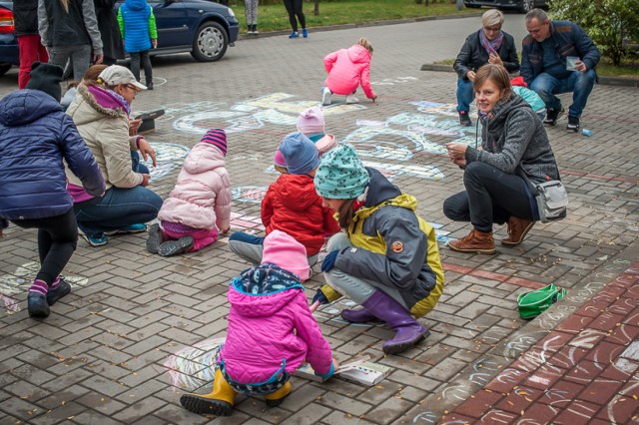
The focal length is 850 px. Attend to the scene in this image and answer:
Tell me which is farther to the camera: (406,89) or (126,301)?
(406,89)

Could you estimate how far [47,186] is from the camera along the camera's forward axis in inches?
211

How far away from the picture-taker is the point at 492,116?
6254 millimetres

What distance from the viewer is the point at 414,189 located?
813 centimetres

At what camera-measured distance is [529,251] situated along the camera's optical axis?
6.46 m

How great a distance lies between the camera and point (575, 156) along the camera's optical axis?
932 centimetres

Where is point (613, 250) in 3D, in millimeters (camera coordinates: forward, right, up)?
(6398, 2212, -289)

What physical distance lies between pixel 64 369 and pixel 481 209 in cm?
320

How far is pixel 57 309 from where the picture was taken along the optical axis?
5.57m

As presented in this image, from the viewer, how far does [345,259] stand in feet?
15.8

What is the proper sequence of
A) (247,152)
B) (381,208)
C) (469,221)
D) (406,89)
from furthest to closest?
(406,89)
(247,152)
(469,221)
(381,208)

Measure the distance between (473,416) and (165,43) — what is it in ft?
44.0

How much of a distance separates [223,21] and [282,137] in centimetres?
745

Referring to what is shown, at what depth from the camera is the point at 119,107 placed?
679cm

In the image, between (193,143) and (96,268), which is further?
(193,143)

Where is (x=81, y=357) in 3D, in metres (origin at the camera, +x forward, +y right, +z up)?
(4.86, -1.36, -0.83)

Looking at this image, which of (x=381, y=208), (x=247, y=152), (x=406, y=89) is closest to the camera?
(x=381, y=208)

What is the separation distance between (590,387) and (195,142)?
6.81m

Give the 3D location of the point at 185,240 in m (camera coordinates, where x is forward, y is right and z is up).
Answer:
(6.55, -1.03, -0.22)

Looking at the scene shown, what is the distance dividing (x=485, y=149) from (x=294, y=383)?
9.29 ft

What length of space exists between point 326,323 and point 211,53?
12.9m

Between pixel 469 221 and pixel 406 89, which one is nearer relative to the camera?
pixel 469 221

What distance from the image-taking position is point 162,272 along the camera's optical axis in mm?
6203
